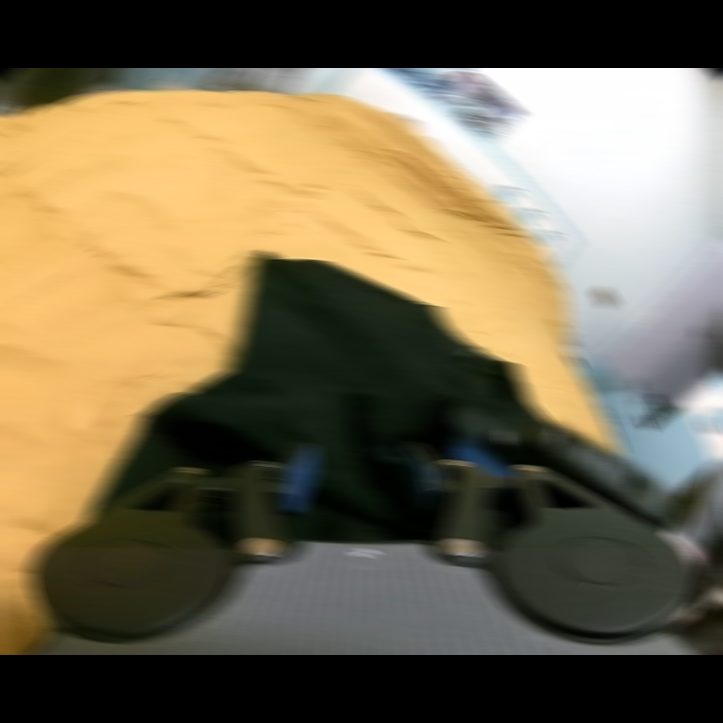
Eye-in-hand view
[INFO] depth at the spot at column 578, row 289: 188.4 centimetres.
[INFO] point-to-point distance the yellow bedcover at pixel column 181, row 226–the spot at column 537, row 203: 200.9 centimetres.
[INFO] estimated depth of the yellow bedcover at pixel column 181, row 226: 26.4 centimetres.
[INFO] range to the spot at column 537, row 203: 164.9 centimetres.
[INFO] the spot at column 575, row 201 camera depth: 158.7 centimetres.
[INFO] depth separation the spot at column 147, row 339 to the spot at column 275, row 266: 10.8 centimetres.
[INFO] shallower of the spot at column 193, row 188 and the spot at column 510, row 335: The spot at column 193, row 188.
